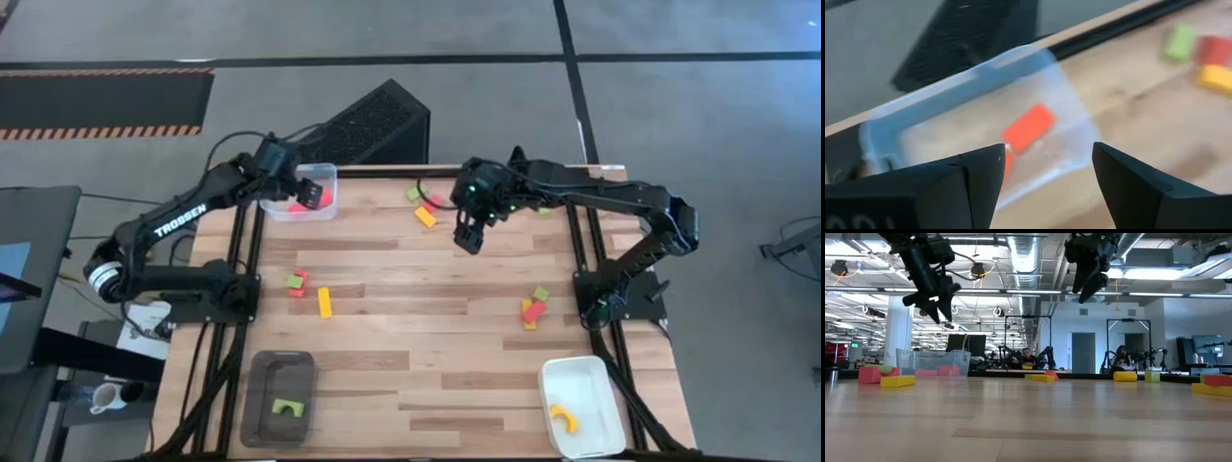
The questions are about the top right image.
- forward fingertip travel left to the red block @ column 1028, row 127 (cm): 12.8
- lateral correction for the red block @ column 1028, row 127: left
